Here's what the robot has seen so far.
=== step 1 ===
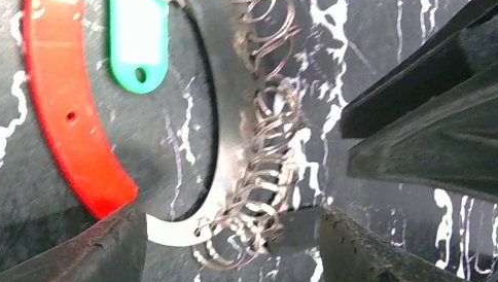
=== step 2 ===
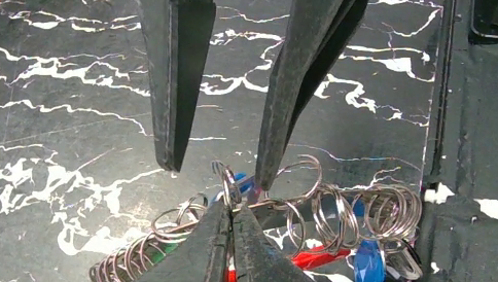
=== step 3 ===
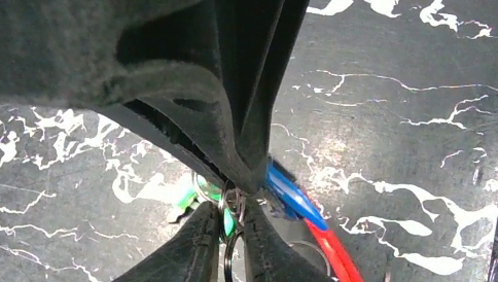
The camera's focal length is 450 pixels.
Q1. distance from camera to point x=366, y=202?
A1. Estimated at 233 mm.

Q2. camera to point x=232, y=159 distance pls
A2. I'd say 118 mm.

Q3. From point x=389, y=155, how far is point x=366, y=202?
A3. I get 29 mm.

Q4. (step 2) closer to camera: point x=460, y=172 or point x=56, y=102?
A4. Closer: point x=460, y=172

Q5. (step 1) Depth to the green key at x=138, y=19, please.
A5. The green key at x=138, y=19 sits about 157 mm away.

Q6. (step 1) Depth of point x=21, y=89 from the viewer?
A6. Maybe 137 mm.

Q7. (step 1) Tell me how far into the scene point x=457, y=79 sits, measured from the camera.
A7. The depth is 167 mm.

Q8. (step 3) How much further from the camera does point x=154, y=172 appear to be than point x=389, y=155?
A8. 37 mm, approximately.

